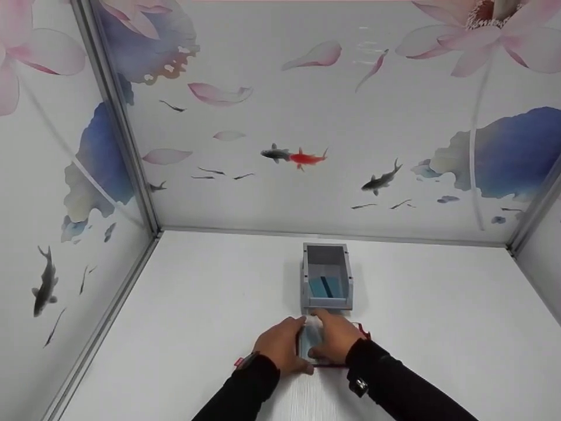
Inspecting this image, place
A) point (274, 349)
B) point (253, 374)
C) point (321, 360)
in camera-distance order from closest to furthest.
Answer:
point (253, 374) → point (274, 349) → point (321, 360)

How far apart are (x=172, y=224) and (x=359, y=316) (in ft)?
2.27

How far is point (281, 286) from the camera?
85.6 cm

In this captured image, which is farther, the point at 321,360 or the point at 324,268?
the point at 324,268

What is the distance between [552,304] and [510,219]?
0.27 meters

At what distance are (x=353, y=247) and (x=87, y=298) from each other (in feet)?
2.44

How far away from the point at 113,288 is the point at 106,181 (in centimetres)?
31.4

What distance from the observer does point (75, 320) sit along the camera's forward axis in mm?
735

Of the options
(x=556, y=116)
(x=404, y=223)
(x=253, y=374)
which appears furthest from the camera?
(x=404, y=223)

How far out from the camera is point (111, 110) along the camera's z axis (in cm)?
80.4

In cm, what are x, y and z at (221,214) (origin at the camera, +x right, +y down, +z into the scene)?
(-20.0, 1.5, 106.3)

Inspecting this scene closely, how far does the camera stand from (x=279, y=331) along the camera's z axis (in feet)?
2.18

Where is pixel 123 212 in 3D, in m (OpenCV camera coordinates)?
(-0.452, 0.006, 0.917)

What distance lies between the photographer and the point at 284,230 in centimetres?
108.3

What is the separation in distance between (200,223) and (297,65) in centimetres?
61.4

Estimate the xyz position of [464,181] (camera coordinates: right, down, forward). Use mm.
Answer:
(549, -86, 900)

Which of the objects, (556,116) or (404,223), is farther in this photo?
(404,223)

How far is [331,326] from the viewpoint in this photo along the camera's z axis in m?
0.65

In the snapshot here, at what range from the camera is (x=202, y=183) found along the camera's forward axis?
98.7 cm

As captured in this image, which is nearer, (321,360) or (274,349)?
(274,349)

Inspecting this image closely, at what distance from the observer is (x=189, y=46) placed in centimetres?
73.8

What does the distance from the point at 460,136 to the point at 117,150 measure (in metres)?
0.93

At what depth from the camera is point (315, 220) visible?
3.396 feet
